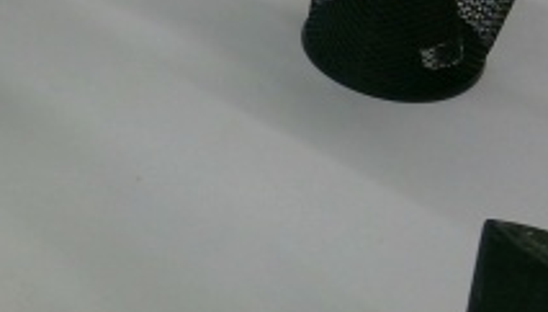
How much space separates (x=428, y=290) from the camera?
0.188 metres

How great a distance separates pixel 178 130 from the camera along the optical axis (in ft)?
0.742

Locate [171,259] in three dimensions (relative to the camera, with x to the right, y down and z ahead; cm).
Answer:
(-3.4, 3.4, 18.1)

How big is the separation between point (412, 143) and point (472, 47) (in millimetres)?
48

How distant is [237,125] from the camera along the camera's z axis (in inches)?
9.16

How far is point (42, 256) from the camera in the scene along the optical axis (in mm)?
173

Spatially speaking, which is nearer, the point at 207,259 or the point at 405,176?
the point at 207,259

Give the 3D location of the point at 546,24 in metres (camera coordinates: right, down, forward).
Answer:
(0.134, -0.065, 0.319)

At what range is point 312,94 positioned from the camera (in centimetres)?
25.4

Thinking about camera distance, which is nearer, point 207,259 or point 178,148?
point 207,259

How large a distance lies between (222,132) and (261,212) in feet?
0.141

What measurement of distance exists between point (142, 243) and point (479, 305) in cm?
12.2

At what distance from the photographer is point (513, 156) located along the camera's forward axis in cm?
24.1

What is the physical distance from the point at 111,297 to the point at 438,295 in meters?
0.104

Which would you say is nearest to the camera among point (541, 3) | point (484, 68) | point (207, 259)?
point (207, 259)

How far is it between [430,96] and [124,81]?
13.2 cm

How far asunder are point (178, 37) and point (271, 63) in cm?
4.7

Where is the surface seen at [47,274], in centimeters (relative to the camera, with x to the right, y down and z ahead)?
(-7.3, 3.8, 16.8)

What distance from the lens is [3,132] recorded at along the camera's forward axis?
0.212 m

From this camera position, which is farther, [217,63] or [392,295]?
[217,63]

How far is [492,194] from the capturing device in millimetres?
224

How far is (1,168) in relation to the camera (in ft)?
0.648

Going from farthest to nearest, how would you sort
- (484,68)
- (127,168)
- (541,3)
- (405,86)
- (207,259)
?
(541,3) > (484,68) > (405,86) > (127,168) > (207,259)
